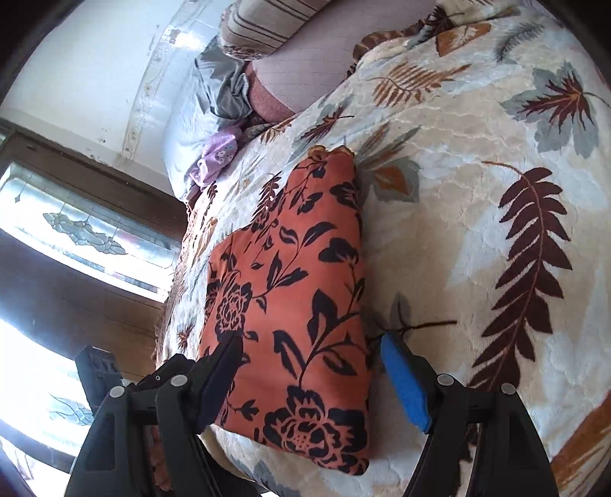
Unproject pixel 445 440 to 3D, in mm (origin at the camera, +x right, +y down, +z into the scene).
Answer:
(38, 48, 44)

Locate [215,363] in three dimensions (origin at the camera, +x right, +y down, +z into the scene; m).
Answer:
(-0.038, 0.038, 0.084)

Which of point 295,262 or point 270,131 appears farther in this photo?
point 270,131

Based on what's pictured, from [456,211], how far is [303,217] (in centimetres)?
12.7

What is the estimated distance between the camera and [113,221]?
863 millimetres

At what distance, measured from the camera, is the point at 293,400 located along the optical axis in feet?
0.454

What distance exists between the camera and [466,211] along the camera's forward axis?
0.146 m

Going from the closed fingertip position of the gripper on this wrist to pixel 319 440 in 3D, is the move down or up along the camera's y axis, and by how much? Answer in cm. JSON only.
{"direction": "down", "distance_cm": 6.9}

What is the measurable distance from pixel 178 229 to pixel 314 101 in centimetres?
102.0

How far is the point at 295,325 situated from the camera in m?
0.156

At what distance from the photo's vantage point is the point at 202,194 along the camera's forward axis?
2.364 feet

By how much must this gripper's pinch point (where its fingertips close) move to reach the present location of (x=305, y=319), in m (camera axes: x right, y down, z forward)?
(-0.004, -0.004, 0.023)

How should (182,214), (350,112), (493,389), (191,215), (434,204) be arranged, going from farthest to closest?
1. (182,214)
2. (191,215)
3. (350,112)
4. (434,204)
5. (493,389)

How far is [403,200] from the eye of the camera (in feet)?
0.635

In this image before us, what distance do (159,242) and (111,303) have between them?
0.420 m

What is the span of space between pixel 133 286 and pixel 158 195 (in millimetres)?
519

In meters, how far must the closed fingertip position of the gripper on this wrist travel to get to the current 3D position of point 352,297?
0.038

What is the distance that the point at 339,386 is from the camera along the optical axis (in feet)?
0.404

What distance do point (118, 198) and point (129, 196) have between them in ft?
0.222

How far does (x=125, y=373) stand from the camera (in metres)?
0.748

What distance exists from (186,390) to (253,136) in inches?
25.90

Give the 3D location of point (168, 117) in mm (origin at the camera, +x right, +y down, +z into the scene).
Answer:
(-635, -676, 745)

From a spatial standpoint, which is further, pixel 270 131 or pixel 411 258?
pixel 270 131

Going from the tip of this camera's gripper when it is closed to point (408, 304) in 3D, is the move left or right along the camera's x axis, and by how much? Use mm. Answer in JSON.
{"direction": "right", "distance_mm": 69}

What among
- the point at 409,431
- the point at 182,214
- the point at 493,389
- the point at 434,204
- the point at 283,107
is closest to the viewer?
the point at 493,389

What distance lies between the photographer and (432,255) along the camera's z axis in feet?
0.514

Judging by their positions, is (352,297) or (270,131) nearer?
(352,297)
